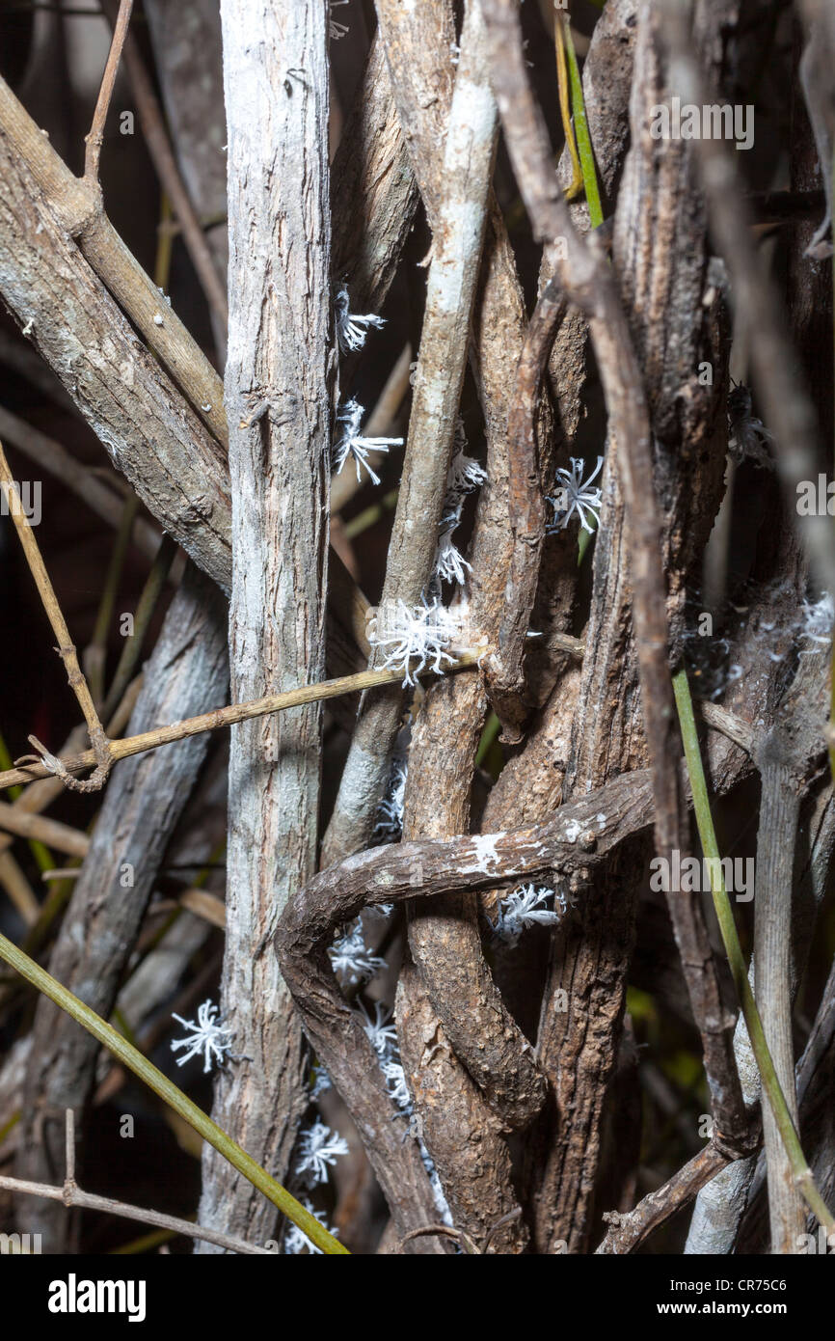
### What depth would a depth sensor at the camera report for the white fluffy insect at column 415, row 637? Answer in a sentence.
Judging by eye, the white fluffy insect at column 415, row 637 is 15.1 centimetres from the camera.

### Report the depth value at point column 294, row 115. Answer in a sentence.
Along the camera's viewing axis, point column 294, row 115 is 13.5 centimetres out.

### Range to point column 266, row 12? Answer in a sentence.
In this image, the depth of point column 266, row 12 is roughly 13.3 centimetres.

### How far away does point column 286, row 142 sit from the point where this was shot? Answer in a sentence.
Point column 286, row 142 lies at roughly 13.6 centimetres from the camera.

